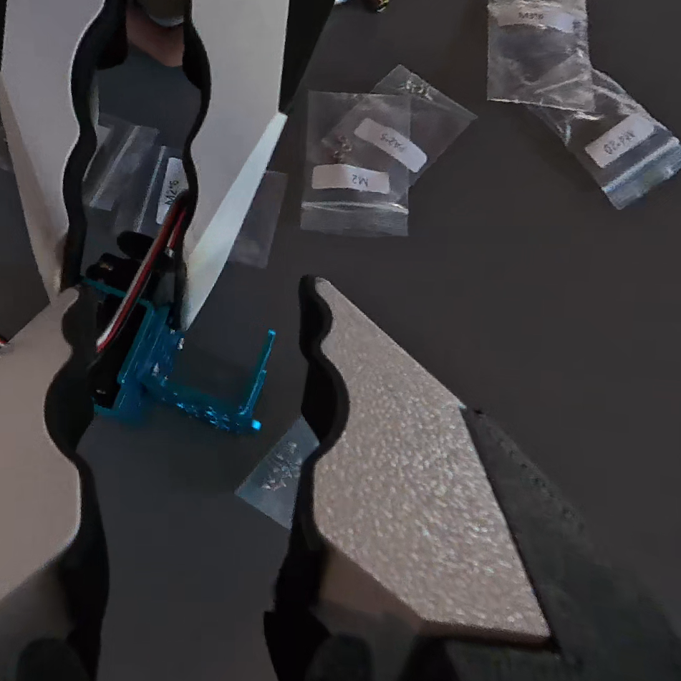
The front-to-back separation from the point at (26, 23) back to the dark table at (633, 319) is 115 mm.
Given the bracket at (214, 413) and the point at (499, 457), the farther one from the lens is the bracket at (214, 413).
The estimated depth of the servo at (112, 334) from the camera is 142 mm.
